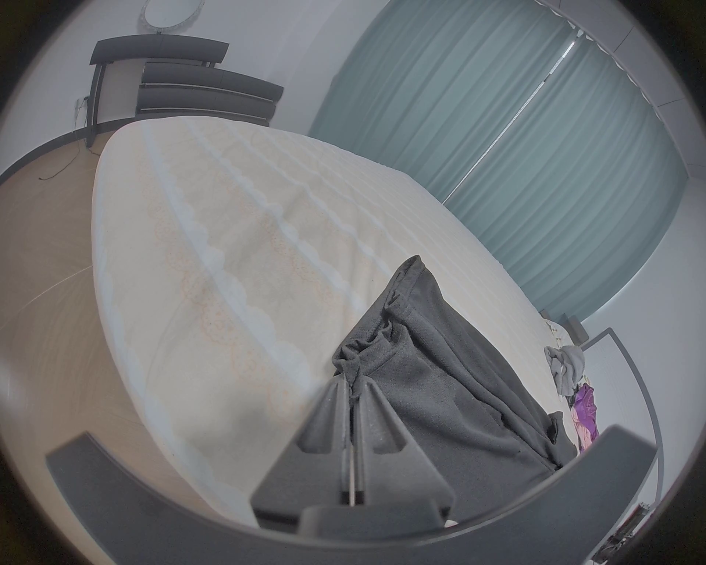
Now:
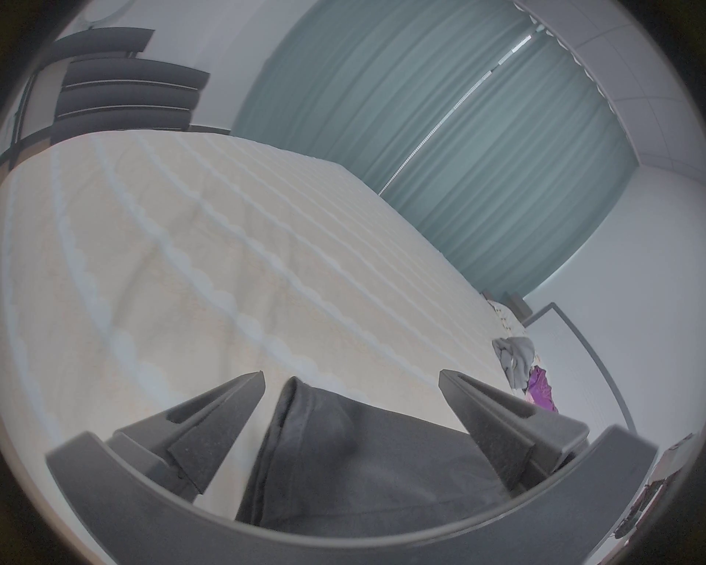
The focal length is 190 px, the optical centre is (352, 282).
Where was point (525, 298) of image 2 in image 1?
[583, 322]
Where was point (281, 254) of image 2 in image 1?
[378, 220]
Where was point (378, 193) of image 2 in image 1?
[442, 203]
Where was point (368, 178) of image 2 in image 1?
[432, 188]
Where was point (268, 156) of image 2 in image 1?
[352, 159]
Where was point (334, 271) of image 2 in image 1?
[413, 240]
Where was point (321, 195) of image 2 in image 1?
[396, 193]
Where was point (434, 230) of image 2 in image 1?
[494, 242]
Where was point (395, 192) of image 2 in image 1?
[457, 202]
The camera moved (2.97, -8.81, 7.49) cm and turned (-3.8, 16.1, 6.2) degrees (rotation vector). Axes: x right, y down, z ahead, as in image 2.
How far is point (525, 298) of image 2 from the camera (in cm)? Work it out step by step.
In image 1: (583, 322)
Lens distortion: too large to triangulate
Depth by eye: about 149.4 cm
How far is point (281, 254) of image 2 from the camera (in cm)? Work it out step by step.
In image 1: (378, 220)
Lens distortion: small
Corrected for the turn = (378, 220) rotated by (3.8, -16.1, -6.2) degrees = (317, 206)
Parallax in y = 206 - 254 = -48 px
Pixels from centre = 206 - 282 = -76 px
Depth = (focal length * move down - pixels from centre * move ahead) / parallax = (190 * (-8.81) - (-76) * 7.49) / (-48) = (-1673.9 - (-569.24)) / (-48) = -1104.66 / (-48) = 23.0 cm
